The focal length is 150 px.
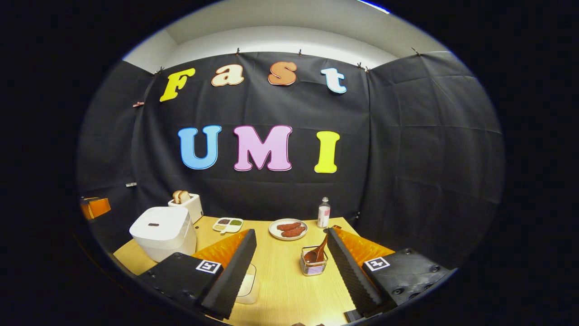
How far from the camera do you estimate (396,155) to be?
76.8 cm

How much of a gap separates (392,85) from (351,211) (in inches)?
46.37

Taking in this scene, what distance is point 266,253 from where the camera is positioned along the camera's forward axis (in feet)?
1.624

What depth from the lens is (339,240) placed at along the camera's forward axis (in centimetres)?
10.6

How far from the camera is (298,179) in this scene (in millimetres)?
921

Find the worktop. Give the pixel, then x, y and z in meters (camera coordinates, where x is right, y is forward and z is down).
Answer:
(281, 272), at (-0.033, 0.378, 0.421)

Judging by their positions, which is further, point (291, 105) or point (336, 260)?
point (291, 105)

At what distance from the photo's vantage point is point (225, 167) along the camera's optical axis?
83.2 cm

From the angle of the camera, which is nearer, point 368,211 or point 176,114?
point 176,114

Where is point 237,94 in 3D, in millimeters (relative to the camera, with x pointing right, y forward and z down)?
(-343, 787, -531)

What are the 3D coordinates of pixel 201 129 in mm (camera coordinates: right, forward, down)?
(-558, 758, -262)

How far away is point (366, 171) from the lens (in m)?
1.029

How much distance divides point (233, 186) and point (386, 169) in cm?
102.8

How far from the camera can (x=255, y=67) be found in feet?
2.559

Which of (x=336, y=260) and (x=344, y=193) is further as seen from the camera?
(x=344, y=193)

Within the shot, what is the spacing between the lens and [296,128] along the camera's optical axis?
89.3cm

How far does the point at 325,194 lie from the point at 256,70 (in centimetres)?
110.8

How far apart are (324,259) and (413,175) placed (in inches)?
28.91
